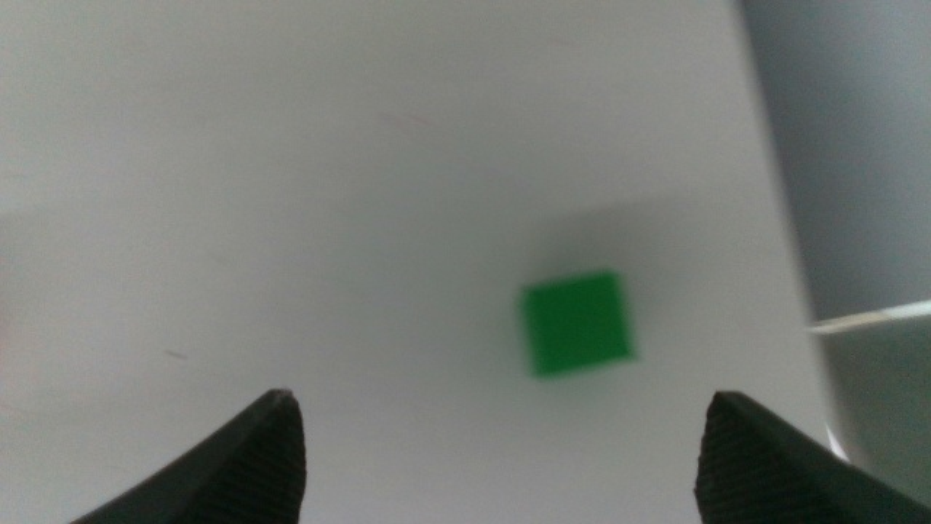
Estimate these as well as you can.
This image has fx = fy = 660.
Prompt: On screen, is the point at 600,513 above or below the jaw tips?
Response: below

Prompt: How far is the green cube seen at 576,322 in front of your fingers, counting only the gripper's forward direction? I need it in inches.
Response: 8.2

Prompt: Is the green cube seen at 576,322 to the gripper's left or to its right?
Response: right

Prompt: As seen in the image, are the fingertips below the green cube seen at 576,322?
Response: yes

